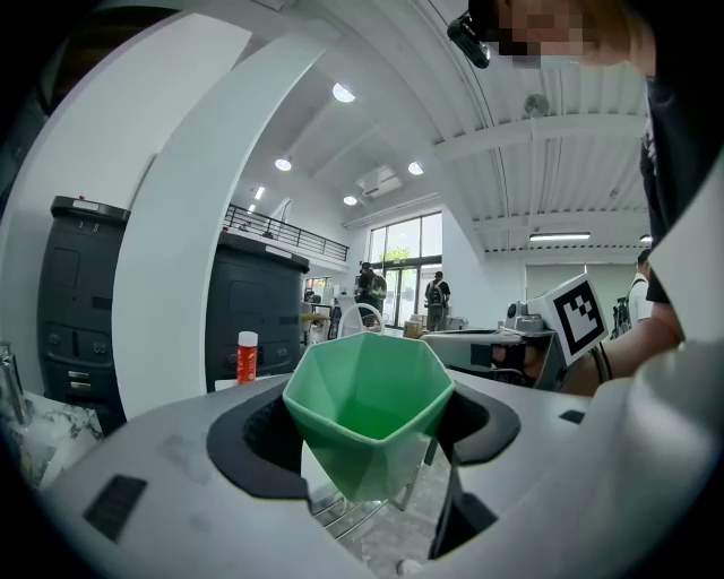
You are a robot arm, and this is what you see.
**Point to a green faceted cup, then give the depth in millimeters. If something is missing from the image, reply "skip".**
(367, 396), 114 millimetres

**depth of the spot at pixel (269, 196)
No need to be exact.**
4972 millimetres.

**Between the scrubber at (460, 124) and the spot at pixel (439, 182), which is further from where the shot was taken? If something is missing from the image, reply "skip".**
skip

